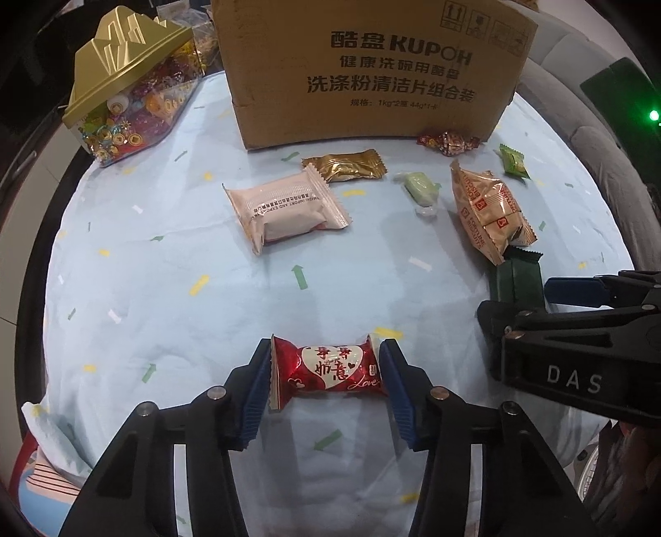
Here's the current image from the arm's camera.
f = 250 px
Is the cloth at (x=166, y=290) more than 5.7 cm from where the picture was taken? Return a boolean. True
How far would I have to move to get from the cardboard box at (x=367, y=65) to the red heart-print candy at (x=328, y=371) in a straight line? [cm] About 18.3 cm
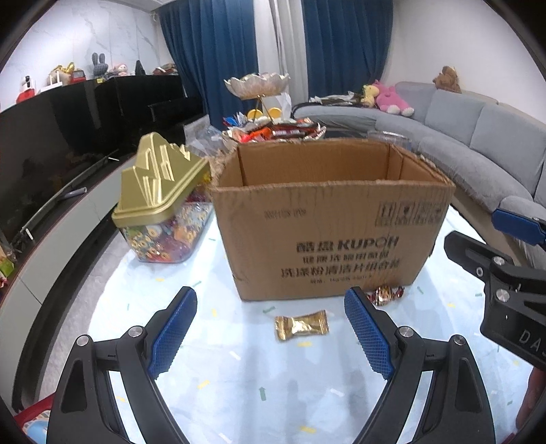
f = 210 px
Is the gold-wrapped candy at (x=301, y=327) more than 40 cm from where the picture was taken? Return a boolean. False
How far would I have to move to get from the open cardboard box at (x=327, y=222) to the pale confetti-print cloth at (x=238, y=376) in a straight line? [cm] About 17.4 cm
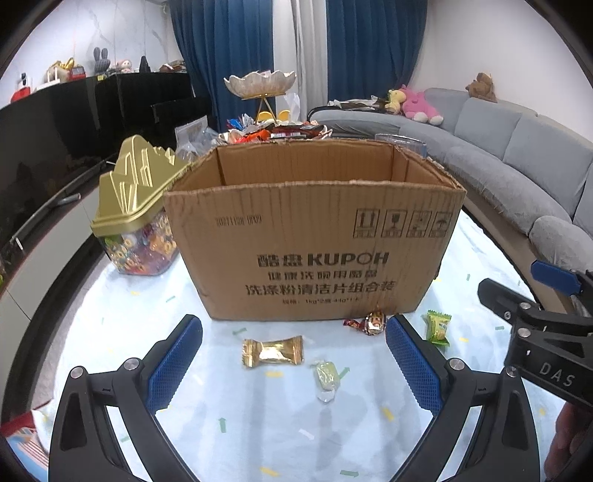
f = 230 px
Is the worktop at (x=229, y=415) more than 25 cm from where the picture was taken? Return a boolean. False
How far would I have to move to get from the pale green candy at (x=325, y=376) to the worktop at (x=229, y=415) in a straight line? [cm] About 9.3 cm
